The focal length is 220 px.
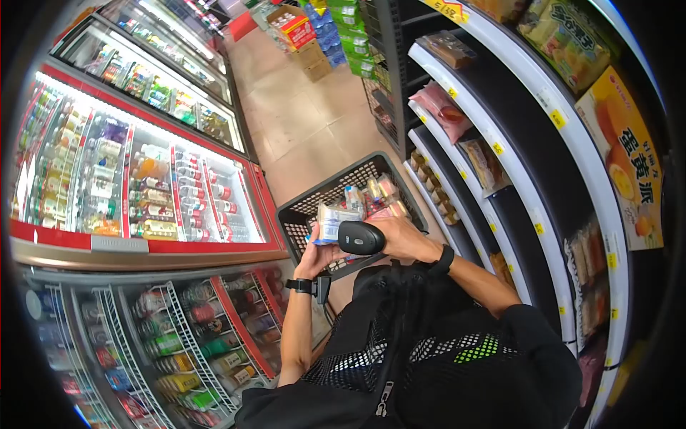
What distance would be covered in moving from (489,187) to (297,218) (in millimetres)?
725

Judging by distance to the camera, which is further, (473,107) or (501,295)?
(473,107)

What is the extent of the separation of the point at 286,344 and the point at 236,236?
1052mm

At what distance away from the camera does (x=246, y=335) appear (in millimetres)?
742

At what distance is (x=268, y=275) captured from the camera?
1.290 metres

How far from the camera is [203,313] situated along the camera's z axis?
1.078 m

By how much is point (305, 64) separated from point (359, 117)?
67.4cm

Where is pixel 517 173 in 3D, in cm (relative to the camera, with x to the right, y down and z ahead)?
(36.1, -6.8, 35.0)

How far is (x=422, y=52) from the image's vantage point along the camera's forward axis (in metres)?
0.433

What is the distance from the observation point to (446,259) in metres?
0.353

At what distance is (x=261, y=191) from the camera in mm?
1558

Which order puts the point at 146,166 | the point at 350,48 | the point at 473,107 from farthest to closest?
1. the point at 146,166
2. the point at 350,48
3. the point at 473,107

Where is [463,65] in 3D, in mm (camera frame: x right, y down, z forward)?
(273, -325, 373)

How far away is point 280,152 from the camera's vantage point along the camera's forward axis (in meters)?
1.785

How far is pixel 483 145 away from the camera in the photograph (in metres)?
0.550

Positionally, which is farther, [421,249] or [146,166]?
[146,166]

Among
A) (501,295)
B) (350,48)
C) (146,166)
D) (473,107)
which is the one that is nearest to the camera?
(501,295)

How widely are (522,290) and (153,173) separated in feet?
5.492

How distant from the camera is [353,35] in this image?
52.8 cm

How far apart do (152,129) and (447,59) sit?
127.9 cm

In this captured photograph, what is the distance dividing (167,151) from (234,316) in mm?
909

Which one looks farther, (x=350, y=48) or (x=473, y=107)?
(x=350, y=48)

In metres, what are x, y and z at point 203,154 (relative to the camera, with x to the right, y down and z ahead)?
(-0.884, -0.328, 1.147)
